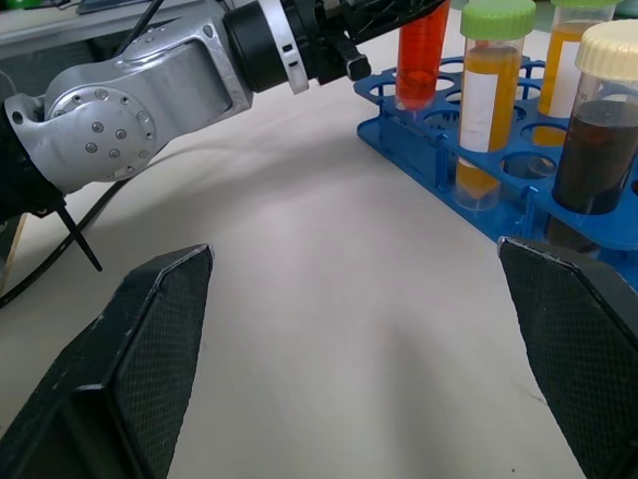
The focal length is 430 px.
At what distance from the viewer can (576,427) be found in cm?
7.3

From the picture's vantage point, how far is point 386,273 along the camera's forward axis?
0.233m

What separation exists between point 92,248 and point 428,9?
0.844 feet

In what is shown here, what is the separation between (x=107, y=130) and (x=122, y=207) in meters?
0.119

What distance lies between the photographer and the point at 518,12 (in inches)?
8.01

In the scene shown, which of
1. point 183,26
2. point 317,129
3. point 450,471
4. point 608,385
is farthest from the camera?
point 317,129

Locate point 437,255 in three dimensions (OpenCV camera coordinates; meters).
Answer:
(0.065, 0.009, 0.238)

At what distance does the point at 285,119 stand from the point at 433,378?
289 mm

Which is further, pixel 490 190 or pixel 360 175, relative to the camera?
pixel 360 175

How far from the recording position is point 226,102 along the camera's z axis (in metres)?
0.248

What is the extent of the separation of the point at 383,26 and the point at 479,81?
6.1 centimetres

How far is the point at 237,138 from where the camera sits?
0.386 m

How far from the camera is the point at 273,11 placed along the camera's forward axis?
0.721ft

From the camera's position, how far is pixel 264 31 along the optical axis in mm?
228

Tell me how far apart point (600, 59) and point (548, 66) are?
10.9 cm

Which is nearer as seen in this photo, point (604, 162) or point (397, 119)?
point (604, 162)

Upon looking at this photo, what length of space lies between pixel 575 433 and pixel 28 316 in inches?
10.87

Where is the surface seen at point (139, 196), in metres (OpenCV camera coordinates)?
(-0.141, -0.033, 0.334)

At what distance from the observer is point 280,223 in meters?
0.279

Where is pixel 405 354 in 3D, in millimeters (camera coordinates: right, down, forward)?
(38, 51, 191)

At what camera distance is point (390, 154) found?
31.9 centimetres

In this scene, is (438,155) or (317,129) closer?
(438,155)

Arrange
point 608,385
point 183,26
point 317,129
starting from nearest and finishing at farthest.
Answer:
1. point 608,385
2. point 183,26
3. point 317,129
